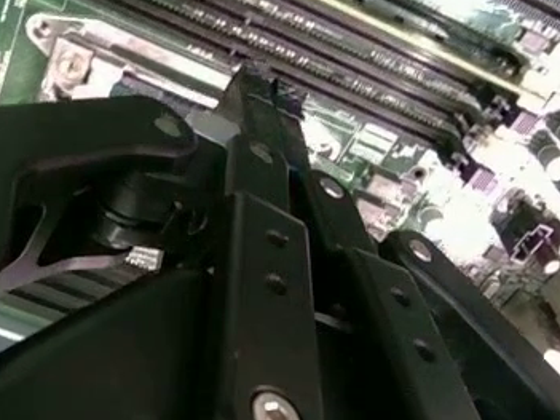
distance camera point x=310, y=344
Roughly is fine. 0.08 metres
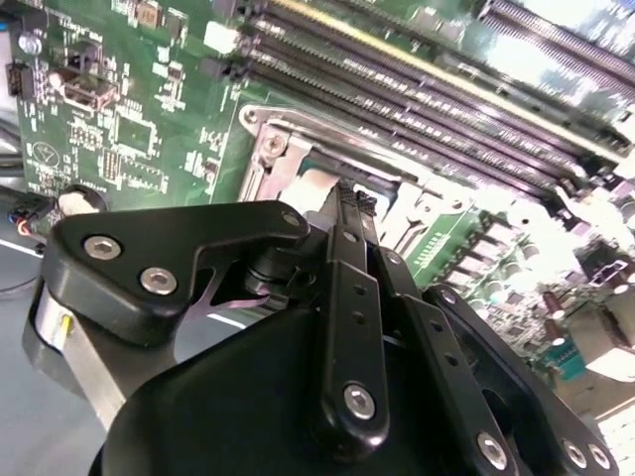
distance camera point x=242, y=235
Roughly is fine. 0.10 metres
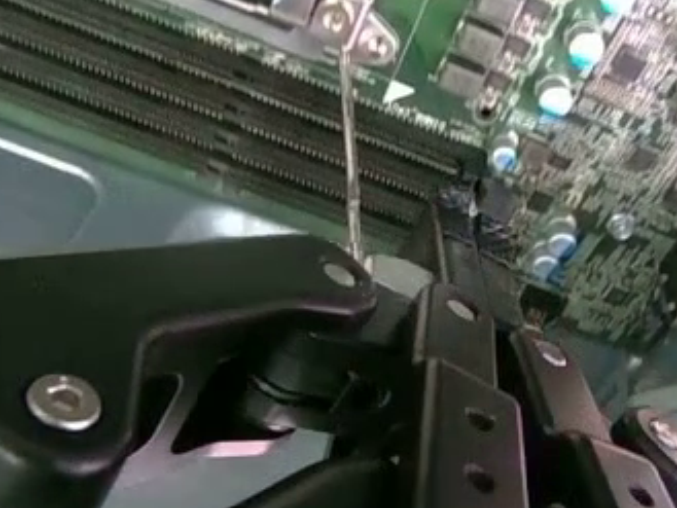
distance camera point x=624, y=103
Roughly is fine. 0.20 metres
